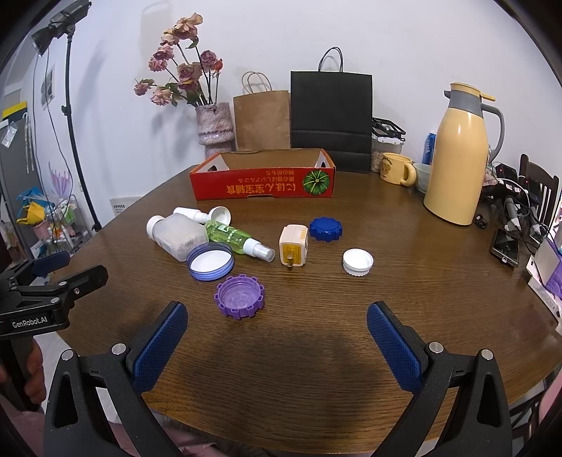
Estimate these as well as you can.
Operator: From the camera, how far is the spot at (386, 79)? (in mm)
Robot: 513 millimetres
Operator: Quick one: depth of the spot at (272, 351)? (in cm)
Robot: 18.5 centimetres
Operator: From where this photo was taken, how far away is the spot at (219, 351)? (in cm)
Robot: 18.4 centimetres
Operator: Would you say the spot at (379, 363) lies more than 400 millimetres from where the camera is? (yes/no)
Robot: no
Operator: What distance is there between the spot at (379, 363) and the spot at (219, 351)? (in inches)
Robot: 6.1 inches
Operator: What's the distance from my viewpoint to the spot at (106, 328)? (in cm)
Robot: 19.2 centimetres
